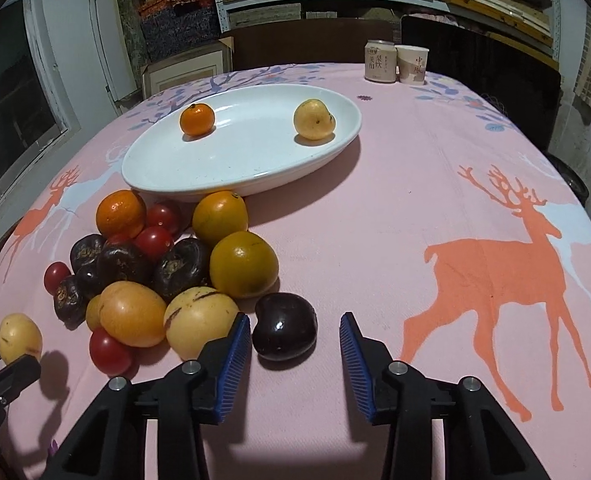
Tell me if the surface at (392,208) is farther away than the surface at (322,431). (Y/N) Answer: Y
Distance of the surface at (292,331) from the lens (mm)? Answer: 108mm
I need to know if the surface at (290,164) is closer than 200mm to the camera. (Y/N) Answer: Y
How do the surface at (194,70) and the surface at (405,95) compare, which is closer to the camera? Answer: the surface at (405,95)
How much is the distance from the surface at (392,208) to the surface at (194,70) (mm)? Answer: 1498mm
